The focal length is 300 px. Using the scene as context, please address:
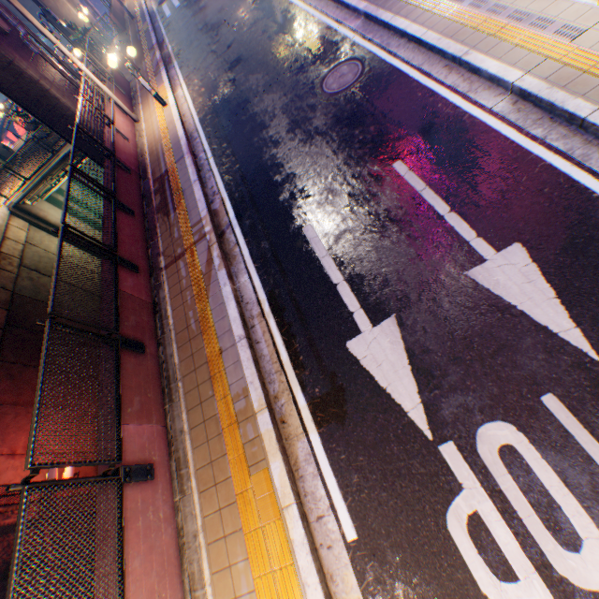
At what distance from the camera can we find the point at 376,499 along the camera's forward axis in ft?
12.7

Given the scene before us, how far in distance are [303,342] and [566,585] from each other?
13.1 feet

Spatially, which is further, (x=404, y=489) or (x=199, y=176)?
(x=199, y=176)

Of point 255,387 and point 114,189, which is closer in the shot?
point 255,387

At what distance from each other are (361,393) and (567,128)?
5077 mm

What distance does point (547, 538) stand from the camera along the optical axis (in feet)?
10.1

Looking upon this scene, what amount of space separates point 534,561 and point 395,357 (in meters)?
2.49

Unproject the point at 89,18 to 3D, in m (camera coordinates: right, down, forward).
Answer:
(-14.68, -19.65, 20.92)

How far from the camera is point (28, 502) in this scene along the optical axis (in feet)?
10.9

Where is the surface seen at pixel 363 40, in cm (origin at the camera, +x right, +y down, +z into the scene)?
(169, -681, 789)

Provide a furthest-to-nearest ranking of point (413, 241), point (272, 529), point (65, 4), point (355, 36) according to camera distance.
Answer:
point (65, 4) → point (355, 36) → point (413, 241) → point (272, 529)

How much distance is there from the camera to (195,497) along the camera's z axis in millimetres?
4863

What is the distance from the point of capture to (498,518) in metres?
3.30

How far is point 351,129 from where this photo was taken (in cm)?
679

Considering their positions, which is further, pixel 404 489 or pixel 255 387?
pixel 255 387

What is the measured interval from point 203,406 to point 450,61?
27.5 ft

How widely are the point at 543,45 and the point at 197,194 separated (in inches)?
309

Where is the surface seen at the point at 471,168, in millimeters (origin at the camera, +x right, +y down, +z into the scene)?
(2899, -2219, 5055)

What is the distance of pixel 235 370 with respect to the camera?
546 centimetres

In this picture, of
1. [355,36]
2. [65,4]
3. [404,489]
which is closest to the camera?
[404,489]

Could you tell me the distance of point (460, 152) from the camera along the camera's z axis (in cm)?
526

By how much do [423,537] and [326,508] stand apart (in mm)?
1238

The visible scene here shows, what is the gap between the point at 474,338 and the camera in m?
4.06
